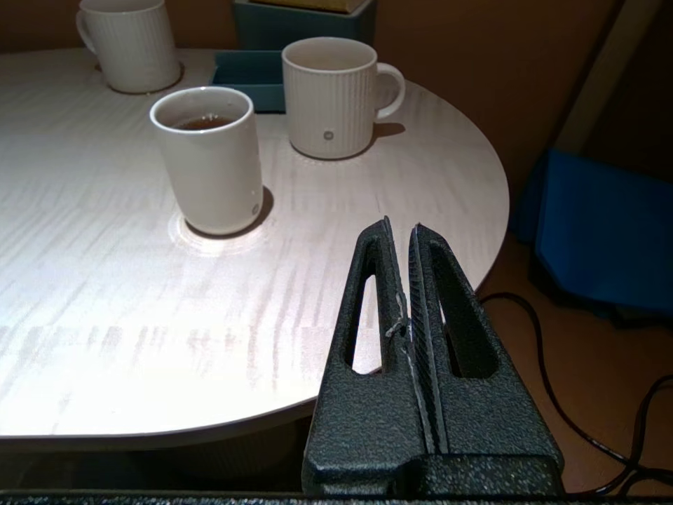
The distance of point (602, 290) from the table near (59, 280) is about 27.4 inches.
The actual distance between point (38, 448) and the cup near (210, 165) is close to 8.1 inches.
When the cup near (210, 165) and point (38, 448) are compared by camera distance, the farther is the cup near (210, 165).
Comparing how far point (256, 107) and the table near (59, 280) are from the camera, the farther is point (256, 107).
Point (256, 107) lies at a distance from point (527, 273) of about 20.6 inches.
